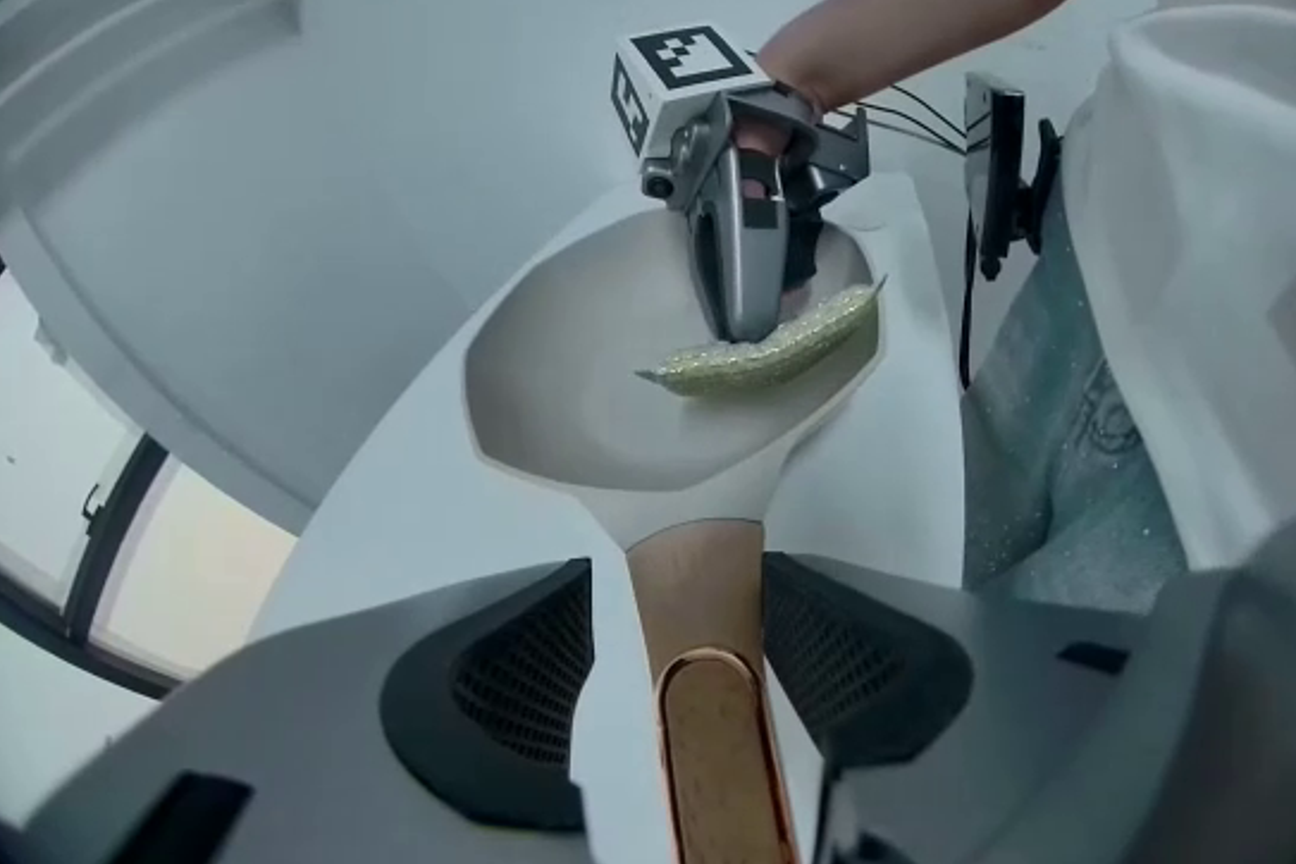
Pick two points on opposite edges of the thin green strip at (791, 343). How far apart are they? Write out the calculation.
Physical size: about 10.4 cm
Endpoints: (671, 389), (875, 313)
Size in the image = sqrt((875 - 671)^2 + (389 - 313)^2) = 218 px
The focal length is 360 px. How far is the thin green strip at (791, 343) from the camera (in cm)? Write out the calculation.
Depth = focal length * physical size / size in the image = 360 * 10.4 / 218 = 17.2 cm
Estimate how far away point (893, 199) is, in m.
0.411
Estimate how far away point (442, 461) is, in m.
0.341
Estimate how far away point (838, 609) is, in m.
0.061
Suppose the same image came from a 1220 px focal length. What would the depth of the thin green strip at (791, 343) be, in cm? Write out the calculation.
Depth = focal length * physical size / size in the image = 1220 * 10.4 / 218 = 58.2 cm
